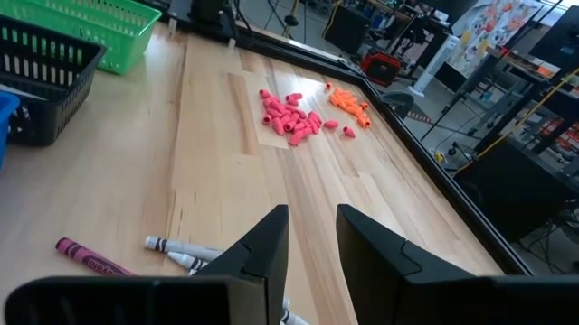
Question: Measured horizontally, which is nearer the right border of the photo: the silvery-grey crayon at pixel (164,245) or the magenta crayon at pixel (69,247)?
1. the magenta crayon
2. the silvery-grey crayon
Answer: 2.

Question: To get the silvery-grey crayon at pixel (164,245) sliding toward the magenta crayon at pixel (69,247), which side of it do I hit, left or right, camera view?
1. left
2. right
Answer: 2.

